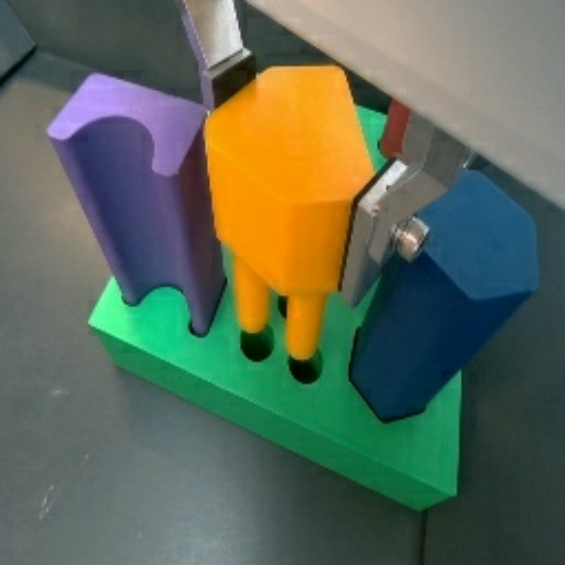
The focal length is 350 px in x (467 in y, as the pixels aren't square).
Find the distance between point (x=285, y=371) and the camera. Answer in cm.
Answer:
21 cm from the camera.
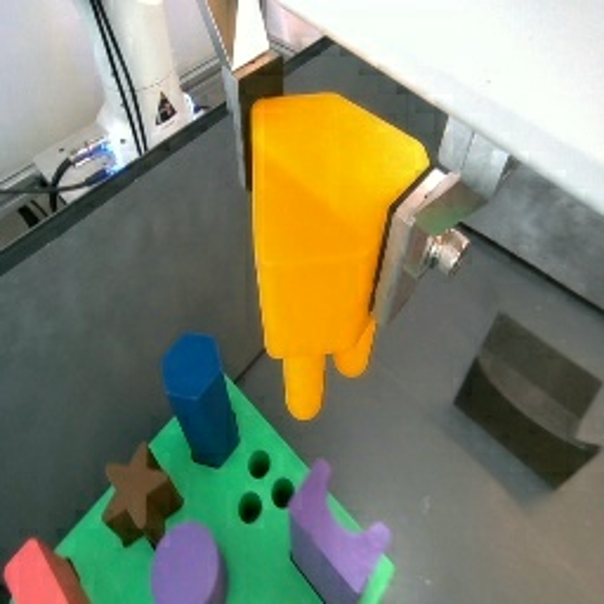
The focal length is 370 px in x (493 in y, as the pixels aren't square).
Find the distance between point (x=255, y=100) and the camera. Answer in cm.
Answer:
15 cm from the camera.
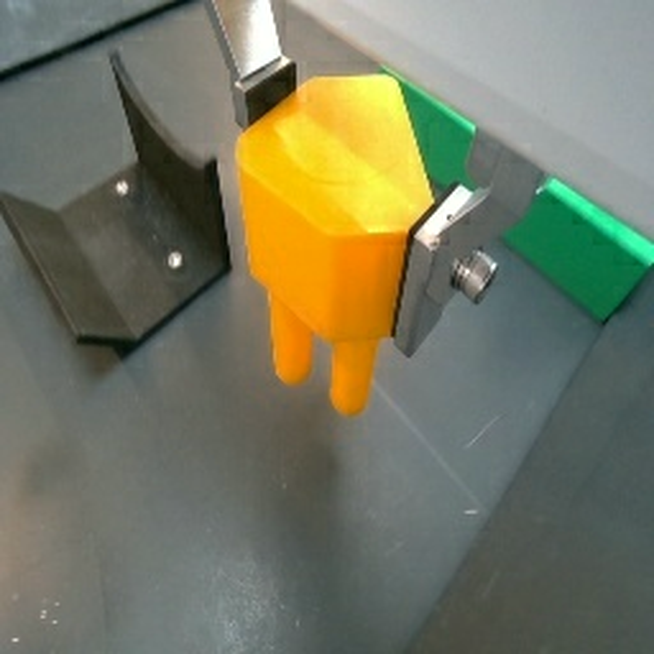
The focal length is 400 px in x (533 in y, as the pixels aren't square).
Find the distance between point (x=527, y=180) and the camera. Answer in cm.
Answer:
9 cm from the camera.
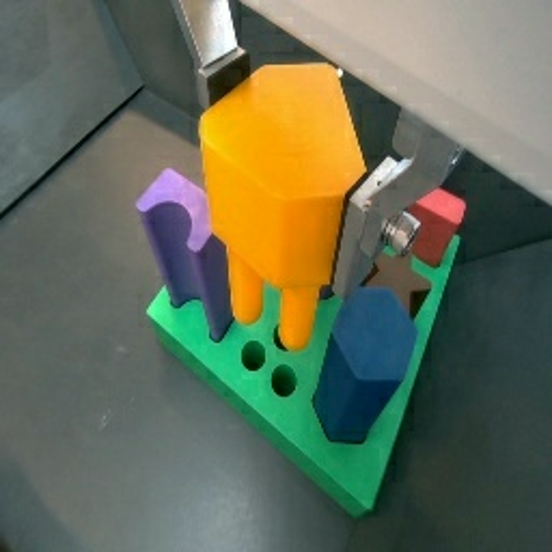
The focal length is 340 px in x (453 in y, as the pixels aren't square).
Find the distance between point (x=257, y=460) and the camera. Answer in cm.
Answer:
31 cm from the camera.
